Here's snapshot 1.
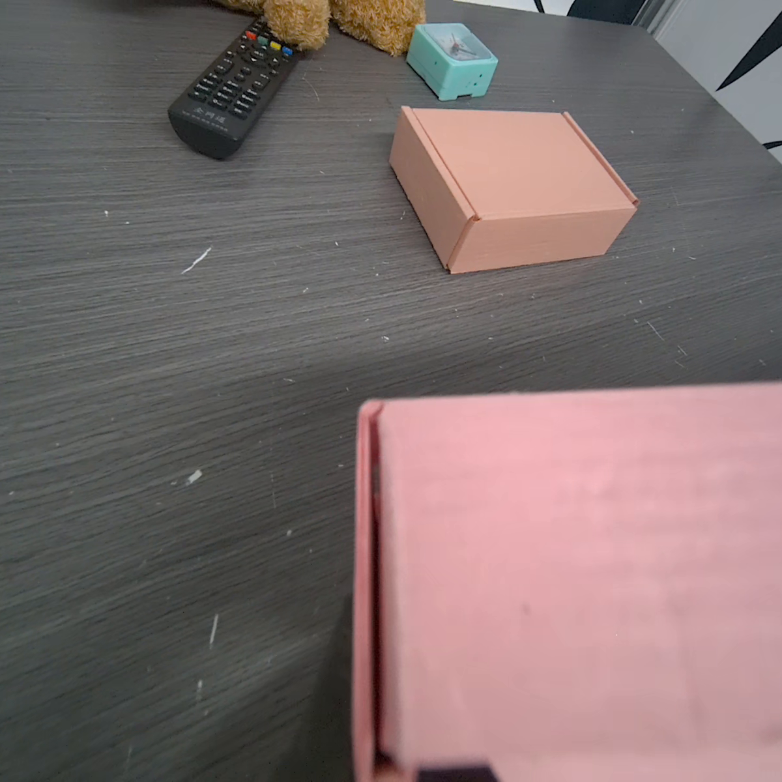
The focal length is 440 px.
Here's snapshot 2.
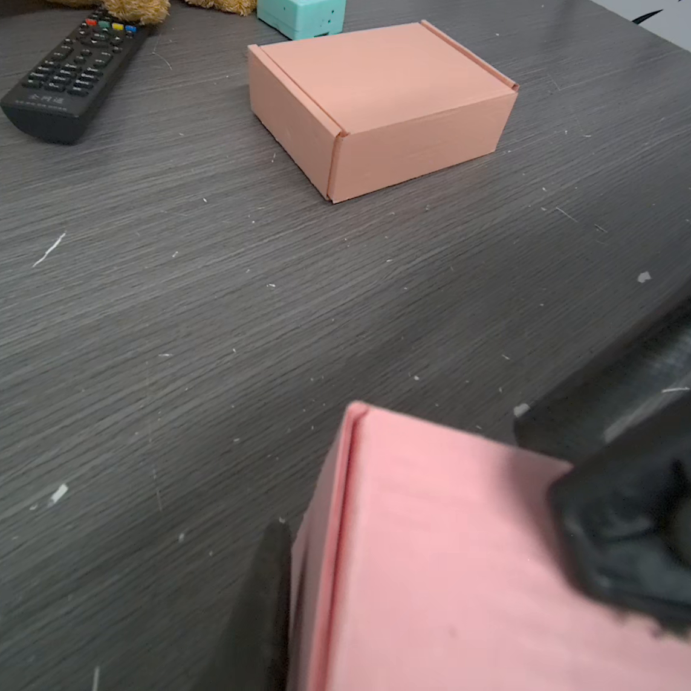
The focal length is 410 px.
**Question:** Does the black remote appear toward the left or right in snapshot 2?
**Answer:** Left

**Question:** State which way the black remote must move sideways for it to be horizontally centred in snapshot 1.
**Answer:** Right

